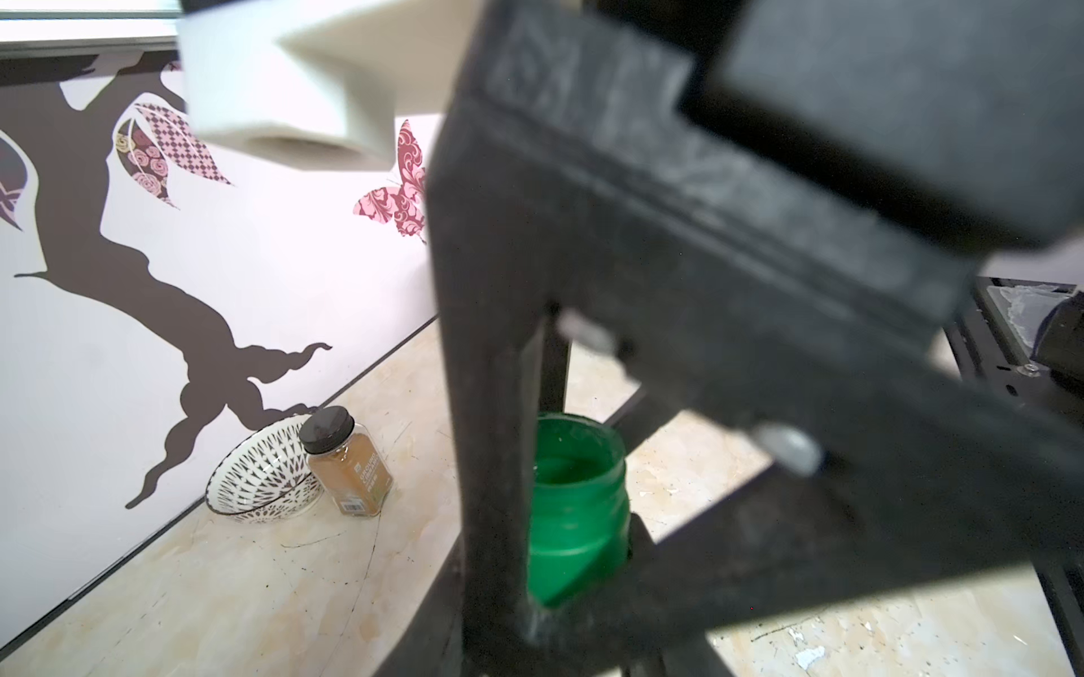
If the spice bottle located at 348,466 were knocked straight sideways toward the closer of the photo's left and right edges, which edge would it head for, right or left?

Left

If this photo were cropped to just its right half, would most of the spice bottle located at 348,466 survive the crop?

No

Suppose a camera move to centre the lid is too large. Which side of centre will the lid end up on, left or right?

Right

